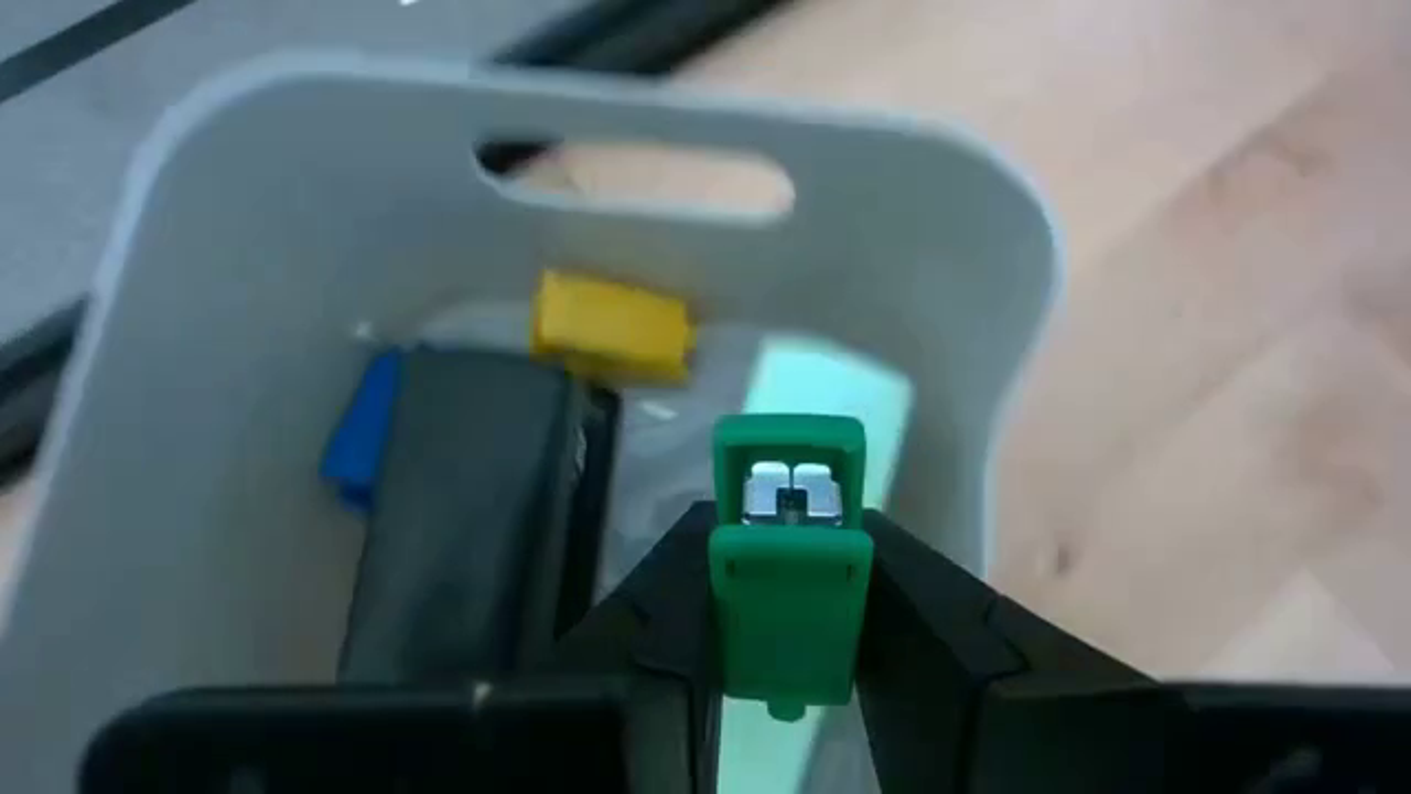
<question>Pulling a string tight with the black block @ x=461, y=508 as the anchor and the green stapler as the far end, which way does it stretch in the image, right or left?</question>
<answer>right</answer>
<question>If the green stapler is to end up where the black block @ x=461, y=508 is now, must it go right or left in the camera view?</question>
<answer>left</answer>
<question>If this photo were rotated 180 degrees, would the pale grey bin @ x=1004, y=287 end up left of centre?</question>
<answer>yes</answer>
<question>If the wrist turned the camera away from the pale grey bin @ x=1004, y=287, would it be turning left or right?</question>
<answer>left</answer>
